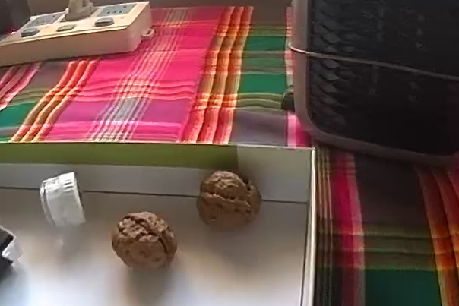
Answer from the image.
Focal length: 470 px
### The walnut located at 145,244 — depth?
approx. 19.8 cm

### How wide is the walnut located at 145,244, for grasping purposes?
approx. 2.8 cm

